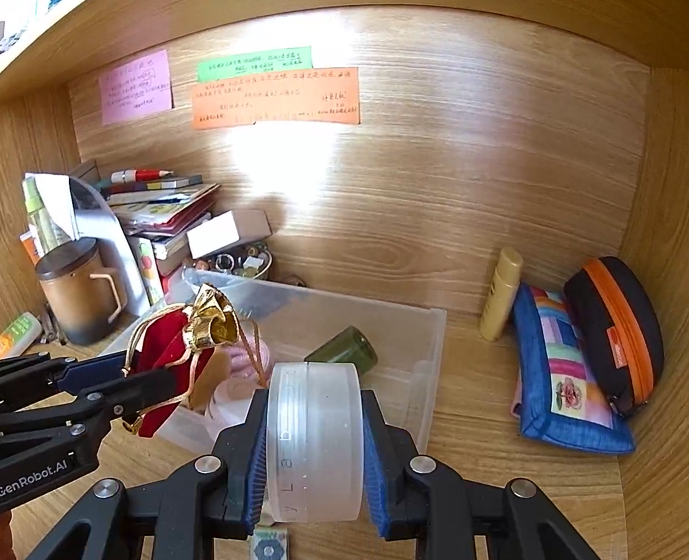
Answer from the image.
From where the picture was taken, the point at (433, 290) is about 39.8 cm away.
From the viewpoint of this photo, the point at (525, 223) is 32.9 cm away.
distance from the point at (433, 290) to the point at (92, 161) is roughly 53.7 cm
